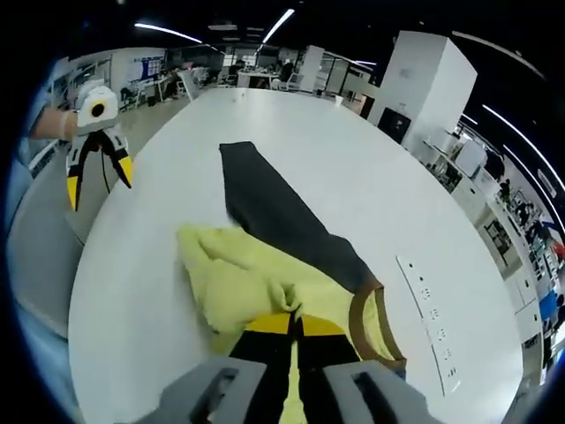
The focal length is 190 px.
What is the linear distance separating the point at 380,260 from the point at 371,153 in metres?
0.481

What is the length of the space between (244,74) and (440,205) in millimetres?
5171

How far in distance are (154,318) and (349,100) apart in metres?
6.231

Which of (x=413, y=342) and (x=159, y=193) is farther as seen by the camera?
(x=159, y=193)

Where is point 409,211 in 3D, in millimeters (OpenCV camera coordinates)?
(295, -39, 404)

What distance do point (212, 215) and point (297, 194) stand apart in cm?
15.7

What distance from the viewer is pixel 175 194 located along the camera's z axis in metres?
0.276

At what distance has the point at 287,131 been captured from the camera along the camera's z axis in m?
0.554

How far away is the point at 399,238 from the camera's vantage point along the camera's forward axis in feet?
1.077

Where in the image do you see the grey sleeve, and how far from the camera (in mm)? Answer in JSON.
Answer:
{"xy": [274, 208], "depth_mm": 301}

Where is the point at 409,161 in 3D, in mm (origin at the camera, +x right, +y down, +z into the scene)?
(543, -307, 705)

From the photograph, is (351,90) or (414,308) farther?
(351,90)

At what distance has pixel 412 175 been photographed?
591 mm

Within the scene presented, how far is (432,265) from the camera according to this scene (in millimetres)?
299

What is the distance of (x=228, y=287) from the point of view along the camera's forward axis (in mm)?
161

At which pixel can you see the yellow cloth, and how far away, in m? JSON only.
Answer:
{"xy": [238, 283], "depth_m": 0.166}

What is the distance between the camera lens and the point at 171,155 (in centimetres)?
35.3

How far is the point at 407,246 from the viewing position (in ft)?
1.042

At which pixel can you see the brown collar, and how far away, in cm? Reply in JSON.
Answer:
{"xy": [366, 327], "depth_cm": 19.5}

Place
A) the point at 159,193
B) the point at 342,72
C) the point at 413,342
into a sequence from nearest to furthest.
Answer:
the point at 413,342 → the point at 159,193 → the point at 342,72
